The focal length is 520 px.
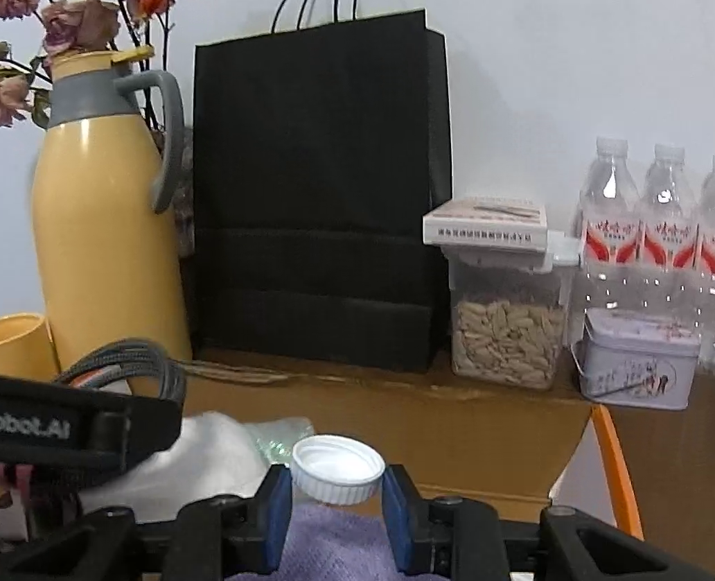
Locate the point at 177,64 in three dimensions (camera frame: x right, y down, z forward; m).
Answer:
(-0.226, -0.298, 0.593)

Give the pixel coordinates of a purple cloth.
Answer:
(337, 576)

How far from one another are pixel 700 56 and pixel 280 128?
0.44m

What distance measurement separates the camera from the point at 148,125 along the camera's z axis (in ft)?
1.47

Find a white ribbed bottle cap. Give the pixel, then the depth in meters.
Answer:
(338, 469), 0.138 meters

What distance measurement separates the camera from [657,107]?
43.7 cm

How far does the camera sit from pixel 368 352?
0.48m

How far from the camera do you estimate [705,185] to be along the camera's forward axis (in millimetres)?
428

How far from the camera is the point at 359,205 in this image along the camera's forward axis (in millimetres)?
456

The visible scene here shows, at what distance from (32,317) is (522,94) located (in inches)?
20.91

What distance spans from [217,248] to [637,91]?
0.46 m

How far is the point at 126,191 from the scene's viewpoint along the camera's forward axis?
39.9 centimetres

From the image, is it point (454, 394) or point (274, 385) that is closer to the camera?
point (454, 394)

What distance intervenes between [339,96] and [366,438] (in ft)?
0.97

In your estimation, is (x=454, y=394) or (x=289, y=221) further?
(x=289, y=221)

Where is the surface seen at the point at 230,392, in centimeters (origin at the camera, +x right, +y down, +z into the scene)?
(-8.2, 6.4, 32.0)

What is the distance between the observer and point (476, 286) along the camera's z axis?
0.43 meters

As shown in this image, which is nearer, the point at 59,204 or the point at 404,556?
the point at 404,556

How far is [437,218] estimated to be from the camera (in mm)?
393
